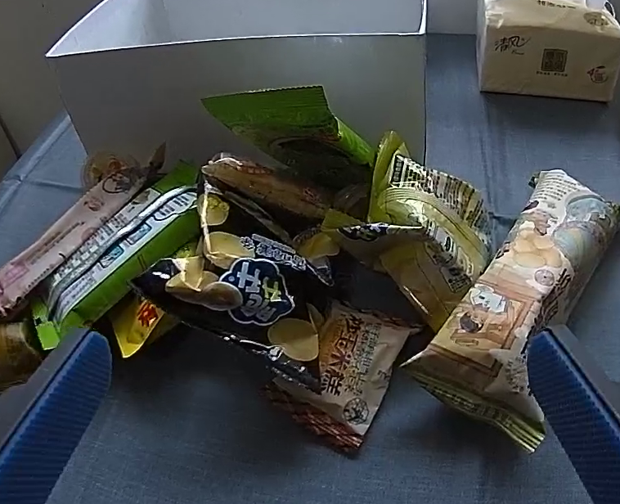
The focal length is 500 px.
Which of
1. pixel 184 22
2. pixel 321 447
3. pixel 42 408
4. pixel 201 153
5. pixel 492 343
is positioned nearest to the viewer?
pixel 42 408

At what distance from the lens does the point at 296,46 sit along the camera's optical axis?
29.6 centimetres

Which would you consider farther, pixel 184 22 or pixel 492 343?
pixel 184 22

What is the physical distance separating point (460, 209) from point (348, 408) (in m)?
0.127

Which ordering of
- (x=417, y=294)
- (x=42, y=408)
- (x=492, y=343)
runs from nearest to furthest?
(x=42, y=408) → (x=492, y=343) → (x=417, y=294)

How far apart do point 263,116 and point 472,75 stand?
0.289 metres

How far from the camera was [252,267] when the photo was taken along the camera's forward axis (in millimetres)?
244

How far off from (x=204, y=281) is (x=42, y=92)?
2.337 ft

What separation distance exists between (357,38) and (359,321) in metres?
0.168

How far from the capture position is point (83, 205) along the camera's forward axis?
1.076ft

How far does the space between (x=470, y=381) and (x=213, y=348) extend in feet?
0.493

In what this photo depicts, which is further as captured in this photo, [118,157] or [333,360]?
[118,157]

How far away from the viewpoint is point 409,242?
267 millimetres

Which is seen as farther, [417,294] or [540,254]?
[417,294]

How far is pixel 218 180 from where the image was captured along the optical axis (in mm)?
284

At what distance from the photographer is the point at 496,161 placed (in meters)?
0.372

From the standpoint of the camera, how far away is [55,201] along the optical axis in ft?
1.316

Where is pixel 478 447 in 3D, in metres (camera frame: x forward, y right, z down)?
(0.239, 0.086, 0.104)

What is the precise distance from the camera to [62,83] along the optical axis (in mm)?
349

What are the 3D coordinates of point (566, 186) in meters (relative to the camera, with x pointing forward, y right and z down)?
(0.292, 0.165, -0.038)

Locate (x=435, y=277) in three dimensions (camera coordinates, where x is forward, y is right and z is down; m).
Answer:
(0.270, 0.068, 0.015)

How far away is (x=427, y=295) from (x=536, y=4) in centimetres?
29.8

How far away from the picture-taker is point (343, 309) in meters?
0.287
